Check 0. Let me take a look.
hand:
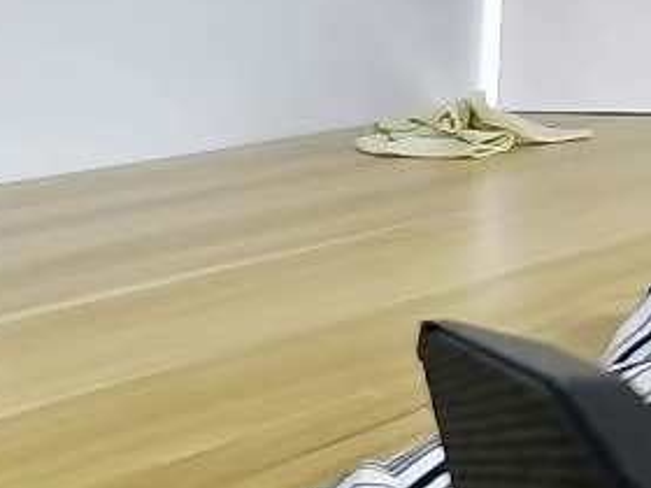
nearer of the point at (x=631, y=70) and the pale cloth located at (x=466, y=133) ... pale cloth located at (x=466, y=133)
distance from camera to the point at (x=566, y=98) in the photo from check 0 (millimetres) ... 1095
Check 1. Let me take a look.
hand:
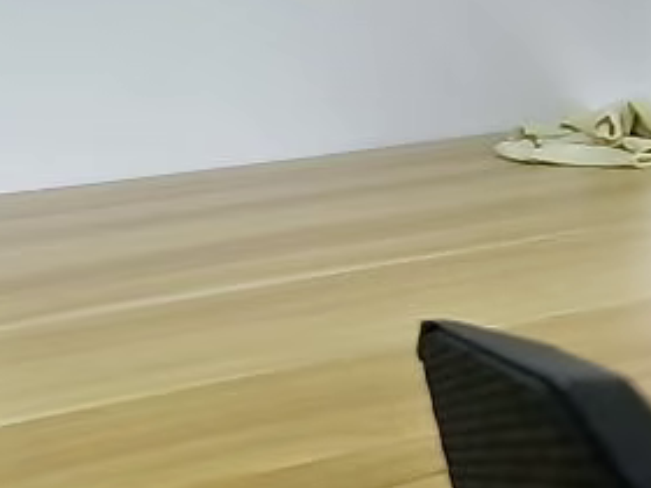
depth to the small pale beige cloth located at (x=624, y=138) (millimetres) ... 823
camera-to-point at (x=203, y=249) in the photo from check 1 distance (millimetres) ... 497
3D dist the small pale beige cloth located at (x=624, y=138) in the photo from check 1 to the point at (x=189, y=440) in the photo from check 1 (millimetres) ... 691
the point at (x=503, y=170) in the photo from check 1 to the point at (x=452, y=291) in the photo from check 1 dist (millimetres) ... 351
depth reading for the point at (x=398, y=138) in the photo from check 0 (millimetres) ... 838
